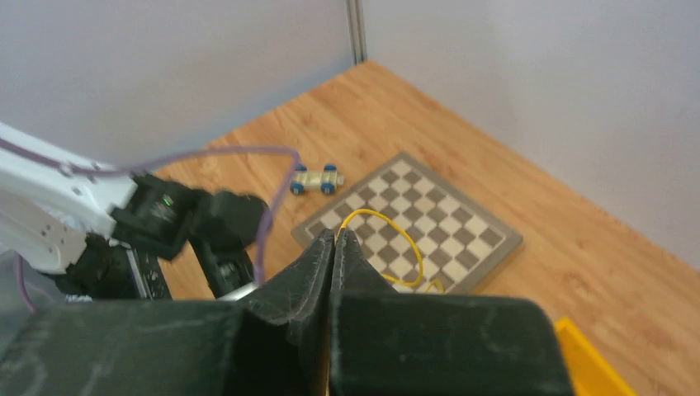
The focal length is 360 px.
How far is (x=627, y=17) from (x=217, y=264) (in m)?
0.59

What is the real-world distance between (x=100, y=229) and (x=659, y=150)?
721mm

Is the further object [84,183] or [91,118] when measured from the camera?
[91,118]

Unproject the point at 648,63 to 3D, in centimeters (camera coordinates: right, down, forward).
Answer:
(39.2, -17.1, 45.5)

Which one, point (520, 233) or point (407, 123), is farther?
point (407, 123)

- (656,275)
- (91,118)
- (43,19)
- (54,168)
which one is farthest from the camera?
(91,118)

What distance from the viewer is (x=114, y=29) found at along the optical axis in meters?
0.66

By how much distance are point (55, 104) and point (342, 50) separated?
26.28 inches

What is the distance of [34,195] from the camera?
0.35 metres

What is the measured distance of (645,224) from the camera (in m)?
0.57

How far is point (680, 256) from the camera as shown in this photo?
0.55 metres

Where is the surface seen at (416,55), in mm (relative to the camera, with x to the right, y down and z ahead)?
(164, -329, 828)

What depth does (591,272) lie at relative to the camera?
1.830 feet

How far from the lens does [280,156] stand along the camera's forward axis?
812mm

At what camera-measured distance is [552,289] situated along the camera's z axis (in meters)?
0.55

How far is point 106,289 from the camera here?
594 millimetres

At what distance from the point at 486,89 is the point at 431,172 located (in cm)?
20.2
